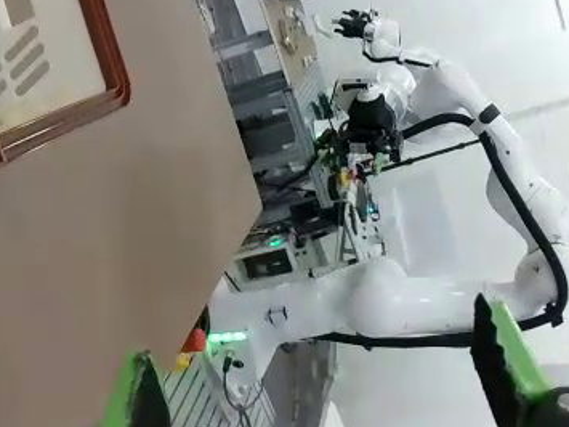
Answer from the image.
- For my depth test, please say which of the point at [305, 195] and the point at [539, 292] is the farther object.
A. the point at [305, 195]
B. the point at [539, 292]
- A
- Give me the range from the camera to the point at [196, 296].
A. 2426 mm
B. 839 mm
C. 1426 mm
- B
- Range to the point at [143, 304]?
A. 154 mm
B. 325 mm
C. 73 mm
D. 685 mm
- D
- Any idea how far the point at [539, 292] is from the point at [44, 323]?
A. 809 mm
B. 395 mm
C. 3391 mm
D. 1656 mm
- A
- hey which is further back, the point at [44, 323] or the point at [279, 45]
A. the point at [44, 323]
B. the point at [279, 45]
- B
